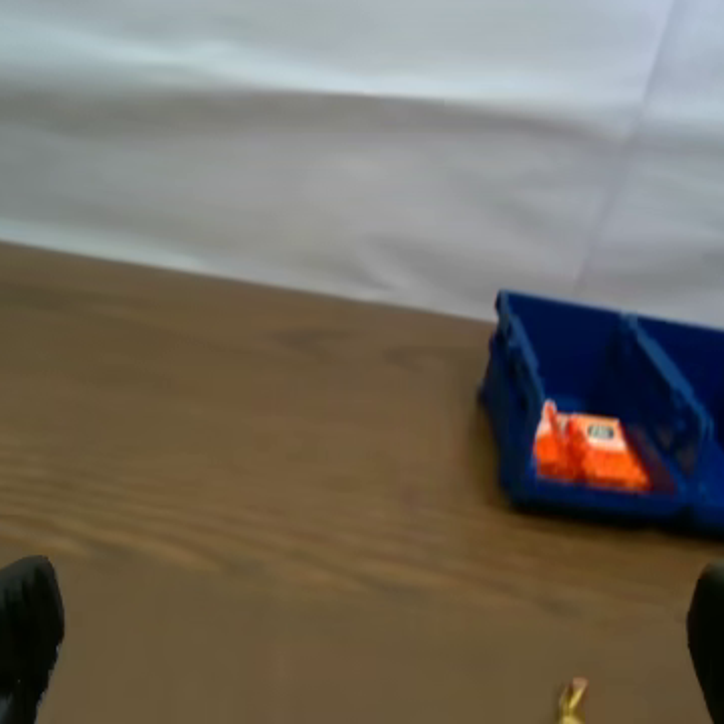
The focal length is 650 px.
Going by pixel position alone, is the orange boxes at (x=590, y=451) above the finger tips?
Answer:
Yes.
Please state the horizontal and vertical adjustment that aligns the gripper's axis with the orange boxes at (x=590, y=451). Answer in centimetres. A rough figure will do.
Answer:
Go 12 cm to the right and 16 cm down.
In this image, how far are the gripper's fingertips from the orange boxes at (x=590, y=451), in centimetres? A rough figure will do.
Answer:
The orange boxes at (x=590, y=451) are 34 cm away.
